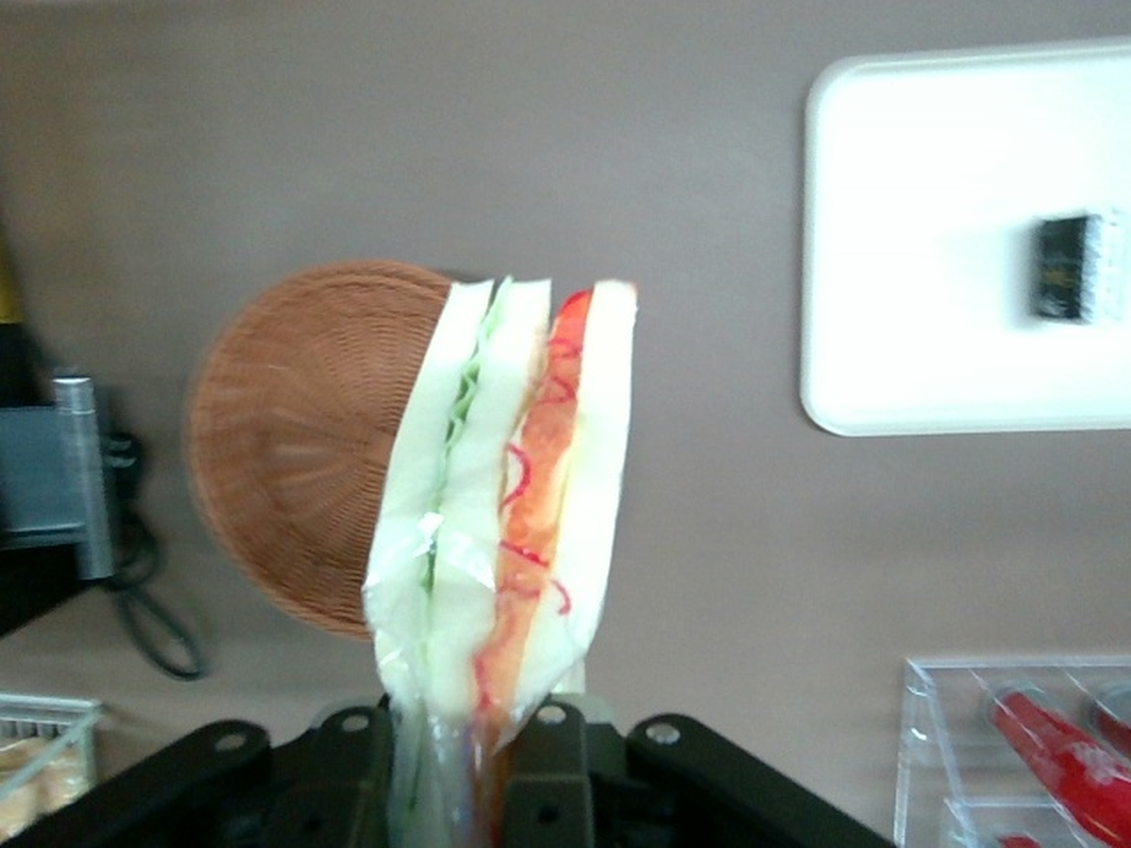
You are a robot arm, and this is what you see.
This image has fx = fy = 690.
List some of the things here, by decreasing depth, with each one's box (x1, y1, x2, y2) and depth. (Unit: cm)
1. wire basket: [0, 694, 102, 841], 63.3 cm
2. clear plastic container: [894, 657, 1131, 848], 58.7 cm
3. brown wicker basket: [186, 261, 451, 638], 54.9 cm
4. white tray: [801, 41, 1131, 435], 49.1 cm
5. red bottle: [991, 689, 1131, 848], 46.9 cm

